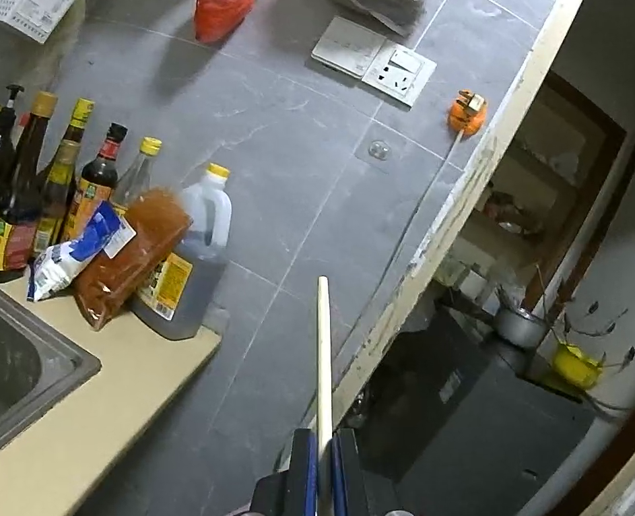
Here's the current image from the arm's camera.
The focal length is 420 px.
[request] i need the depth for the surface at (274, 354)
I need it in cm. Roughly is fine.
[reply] approximately 67 centimeters
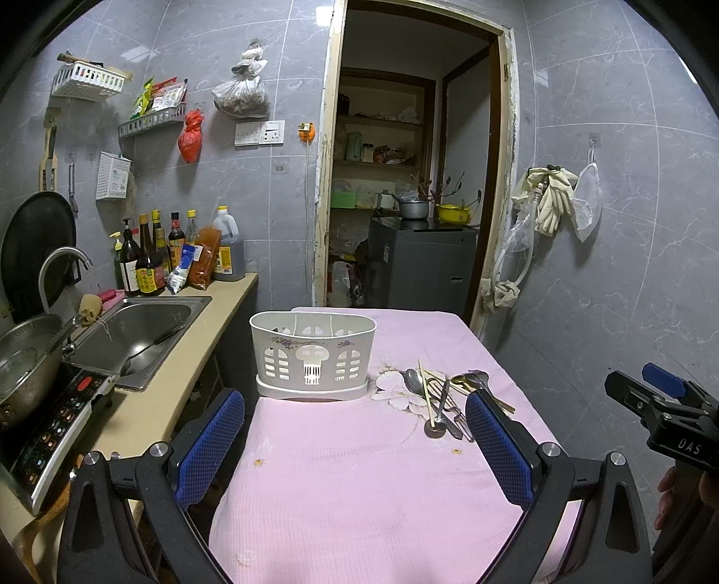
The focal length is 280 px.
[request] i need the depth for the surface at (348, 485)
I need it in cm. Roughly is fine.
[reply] approximately 29 centimeters
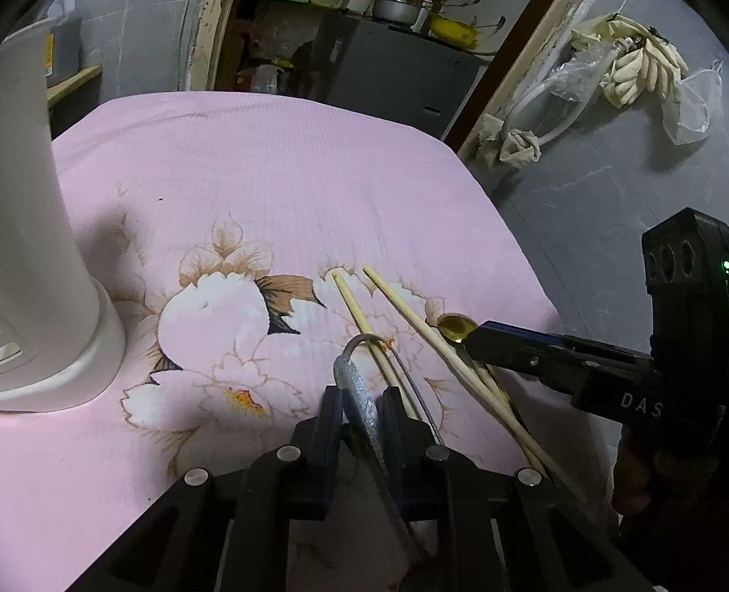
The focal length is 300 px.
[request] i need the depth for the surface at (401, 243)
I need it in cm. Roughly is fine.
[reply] approximately 20 centimeters
